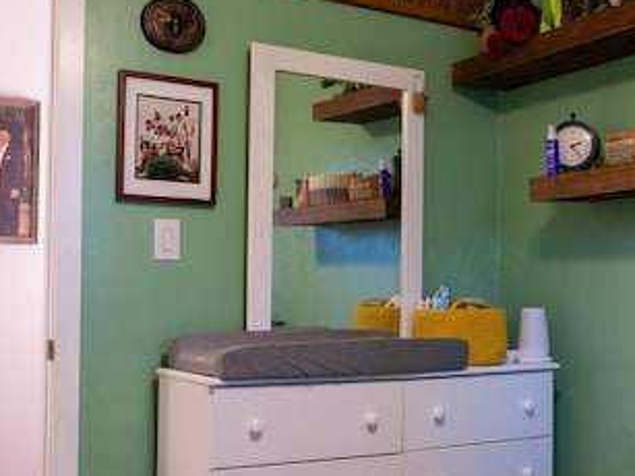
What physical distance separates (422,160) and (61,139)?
119 centimetres

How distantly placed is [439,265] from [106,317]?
1.15 m

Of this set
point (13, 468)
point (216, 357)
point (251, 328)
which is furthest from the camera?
point (13, 468)

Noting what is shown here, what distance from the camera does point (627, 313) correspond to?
2767 millimetres

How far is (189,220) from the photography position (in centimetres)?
275

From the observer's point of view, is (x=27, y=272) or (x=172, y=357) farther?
(x=27, y=272)

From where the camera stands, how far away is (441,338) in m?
2.72

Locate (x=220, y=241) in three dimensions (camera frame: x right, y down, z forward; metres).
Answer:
(-0.29, 0.01, 2.79)

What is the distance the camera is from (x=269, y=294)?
282cm

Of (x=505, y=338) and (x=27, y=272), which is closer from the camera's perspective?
(x=505, y=338)

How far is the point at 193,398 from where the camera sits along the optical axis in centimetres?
242

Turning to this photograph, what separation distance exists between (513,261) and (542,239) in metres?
0.17

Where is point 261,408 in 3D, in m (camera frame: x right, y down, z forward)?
(-0.14, 0.43, 2.37)

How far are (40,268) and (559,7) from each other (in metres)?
2.12

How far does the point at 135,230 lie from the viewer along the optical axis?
2.68 m

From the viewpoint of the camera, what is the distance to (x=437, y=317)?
2.84 m

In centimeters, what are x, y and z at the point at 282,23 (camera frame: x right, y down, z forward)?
(-11, -67, 293)

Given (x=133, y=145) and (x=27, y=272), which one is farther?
(x=27, y=272)

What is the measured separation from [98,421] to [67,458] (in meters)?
0.13

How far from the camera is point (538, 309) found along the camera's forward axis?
2956mm

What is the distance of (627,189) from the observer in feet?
8.20

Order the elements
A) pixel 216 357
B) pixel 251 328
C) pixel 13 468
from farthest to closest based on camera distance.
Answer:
pixel 13 468, pixel 251 328, pixel 216 357

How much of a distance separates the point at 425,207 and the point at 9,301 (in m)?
1.59
